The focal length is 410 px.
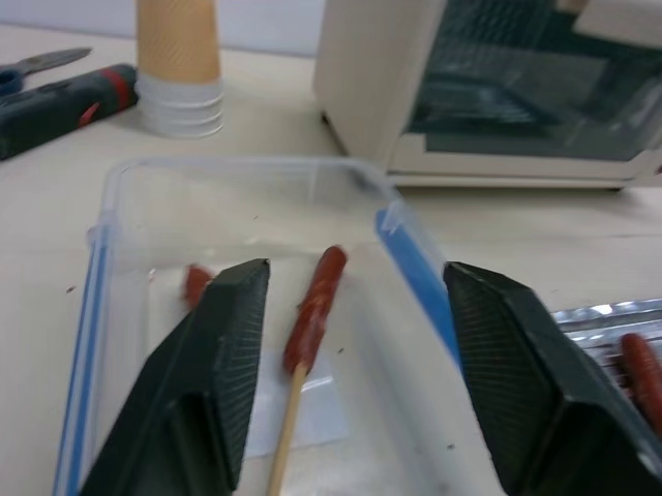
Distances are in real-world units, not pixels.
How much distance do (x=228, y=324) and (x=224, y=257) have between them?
18.3 centimetres

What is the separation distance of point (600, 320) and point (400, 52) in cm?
21.7

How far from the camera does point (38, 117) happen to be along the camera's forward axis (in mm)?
294

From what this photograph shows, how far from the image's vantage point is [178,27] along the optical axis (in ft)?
1.049

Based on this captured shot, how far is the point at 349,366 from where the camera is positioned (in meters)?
0.206

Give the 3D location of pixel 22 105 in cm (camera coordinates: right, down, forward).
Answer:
(-21.7, -10.3, 28.6)

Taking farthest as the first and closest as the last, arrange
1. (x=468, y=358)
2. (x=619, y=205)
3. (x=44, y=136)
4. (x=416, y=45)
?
(x=619, y=205)
(x=44, y=136)
(x=416, y=45)
(x=468, y=358)

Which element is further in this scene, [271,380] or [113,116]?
[113,116]

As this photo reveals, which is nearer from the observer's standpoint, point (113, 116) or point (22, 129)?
point (22, 129)

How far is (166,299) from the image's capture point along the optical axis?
21.2cm

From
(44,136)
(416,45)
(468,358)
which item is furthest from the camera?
(44,136)

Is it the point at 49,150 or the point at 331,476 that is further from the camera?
the point at 49,150

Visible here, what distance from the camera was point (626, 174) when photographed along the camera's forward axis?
0.368 meters

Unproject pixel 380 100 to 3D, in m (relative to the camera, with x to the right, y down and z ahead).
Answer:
(0.036, -0.107, 0.289)

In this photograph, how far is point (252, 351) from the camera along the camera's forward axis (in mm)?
83

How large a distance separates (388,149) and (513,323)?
24.0cm

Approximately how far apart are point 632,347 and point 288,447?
0.686 feet

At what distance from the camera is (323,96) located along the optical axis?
0.397m

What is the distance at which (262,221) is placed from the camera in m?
0.276

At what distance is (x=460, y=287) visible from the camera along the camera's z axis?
0.307 ft

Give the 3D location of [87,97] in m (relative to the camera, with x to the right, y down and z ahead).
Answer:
(-0.194, -0.123, 0.323)

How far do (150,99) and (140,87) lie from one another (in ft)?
0.056

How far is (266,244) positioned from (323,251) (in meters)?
0.037
